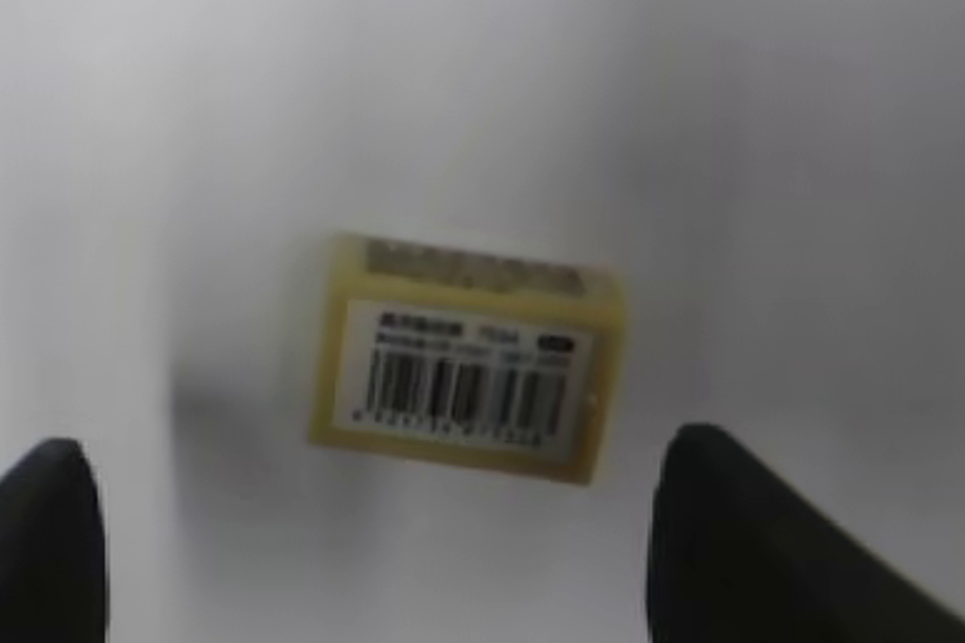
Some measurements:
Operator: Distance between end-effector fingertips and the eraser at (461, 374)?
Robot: 1.8 centimeters.
